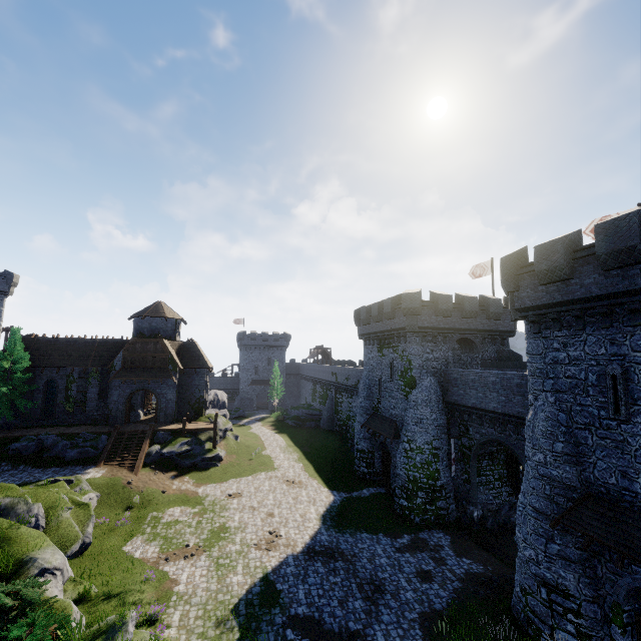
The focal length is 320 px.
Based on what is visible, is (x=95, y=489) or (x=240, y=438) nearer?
(x=95, y=489)

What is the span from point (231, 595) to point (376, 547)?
29.8 ft

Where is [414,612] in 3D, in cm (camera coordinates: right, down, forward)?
(437, 1362, 1495)

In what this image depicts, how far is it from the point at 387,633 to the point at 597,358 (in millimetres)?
14544

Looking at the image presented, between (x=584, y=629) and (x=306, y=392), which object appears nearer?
(x=584, y=629)

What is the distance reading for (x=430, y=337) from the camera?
2634 cm

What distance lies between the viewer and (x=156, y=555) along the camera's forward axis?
18.2 metres

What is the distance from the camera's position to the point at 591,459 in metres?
13.0

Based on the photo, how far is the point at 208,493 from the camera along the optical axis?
26.6m

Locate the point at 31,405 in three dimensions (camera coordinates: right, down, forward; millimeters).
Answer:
(-30090, 8813, 33375)

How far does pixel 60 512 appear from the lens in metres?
18.8

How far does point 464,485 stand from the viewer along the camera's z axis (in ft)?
79.4

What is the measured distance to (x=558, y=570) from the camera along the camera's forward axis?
13.3 meters

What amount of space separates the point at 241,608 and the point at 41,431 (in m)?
27.6

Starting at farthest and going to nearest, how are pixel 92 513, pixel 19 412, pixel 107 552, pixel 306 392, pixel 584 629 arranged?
pixel 306 392
pixel 19 412
pixel 92 513
pixel 107 552
pixel 584 629

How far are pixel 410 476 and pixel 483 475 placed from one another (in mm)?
5259

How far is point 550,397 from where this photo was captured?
48.3 ft

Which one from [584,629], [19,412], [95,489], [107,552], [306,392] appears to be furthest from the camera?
[306,392]

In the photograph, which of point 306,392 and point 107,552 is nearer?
point 107,552

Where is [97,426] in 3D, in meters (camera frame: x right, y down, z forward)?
(-22.62, 10.73, 32.53)

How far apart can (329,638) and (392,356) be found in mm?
19562

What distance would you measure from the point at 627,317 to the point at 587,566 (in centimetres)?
1003

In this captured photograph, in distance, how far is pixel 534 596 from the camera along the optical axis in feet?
45.3
